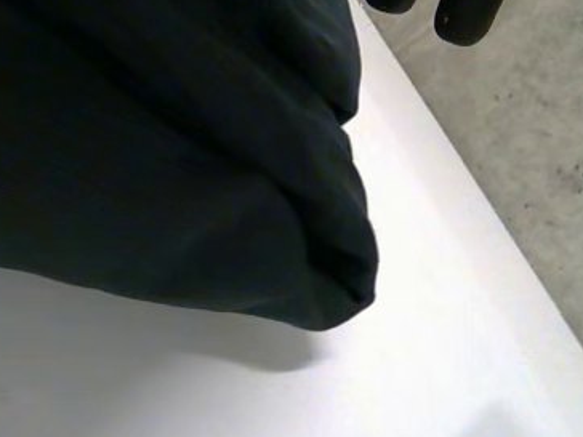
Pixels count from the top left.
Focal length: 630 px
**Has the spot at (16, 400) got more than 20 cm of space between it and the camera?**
Nope.

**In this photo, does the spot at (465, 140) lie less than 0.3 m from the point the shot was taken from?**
Nope.

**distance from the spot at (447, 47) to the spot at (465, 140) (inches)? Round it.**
Approx. 4 in.

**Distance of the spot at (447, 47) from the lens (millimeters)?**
Approx. 639 mm.

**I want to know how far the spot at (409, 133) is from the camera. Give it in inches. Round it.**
Approx. 20 in.

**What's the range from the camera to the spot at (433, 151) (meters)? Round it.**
Approx. 0.54 m.

